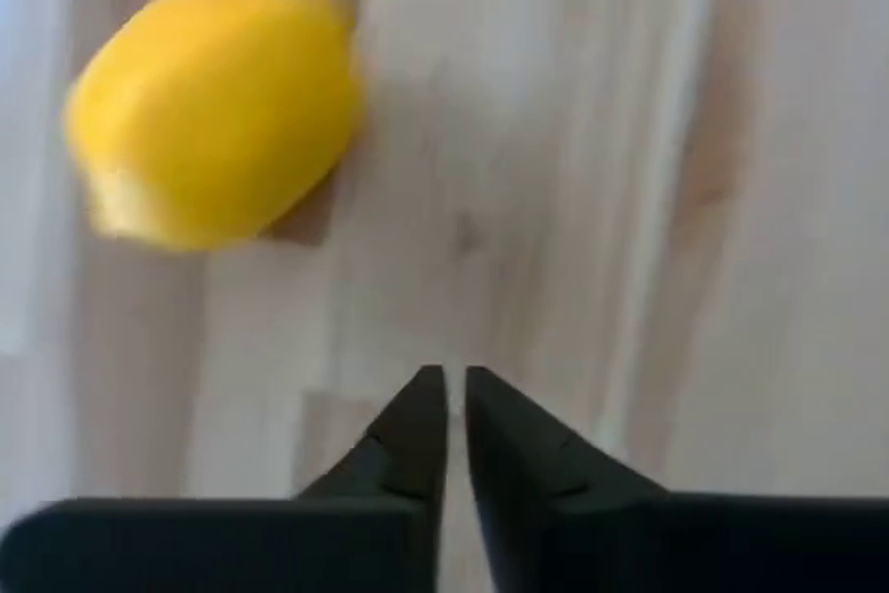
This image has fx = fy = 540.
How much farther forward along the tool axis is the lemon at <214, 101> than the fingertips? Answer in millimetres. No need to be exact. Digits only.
14

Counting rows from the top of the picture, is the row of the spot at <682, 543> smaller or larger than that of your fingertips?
larger

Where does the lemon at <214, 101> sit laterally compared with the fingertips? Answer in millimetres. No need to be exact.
48 left

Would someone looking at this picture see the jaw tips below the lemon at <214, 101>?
yes

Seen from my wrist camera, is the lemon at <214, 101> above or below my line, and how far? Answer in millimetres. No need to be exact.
57 up

